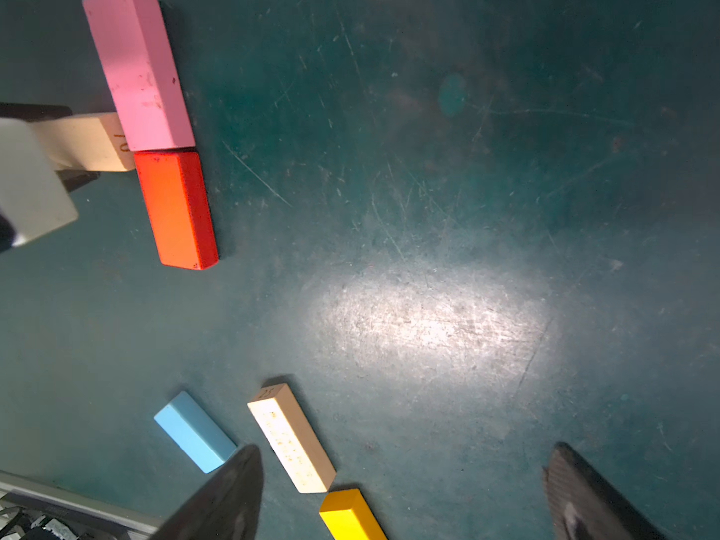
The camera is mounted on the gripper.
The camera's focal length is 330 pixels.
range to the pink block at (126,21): 0.149 m
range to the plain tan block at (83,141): 0.170 m
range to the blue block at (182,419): 0.247 m
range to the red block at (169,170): 0.172 m
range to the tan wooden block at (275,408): 0.214 m
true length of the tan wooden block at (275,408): 0.080 m
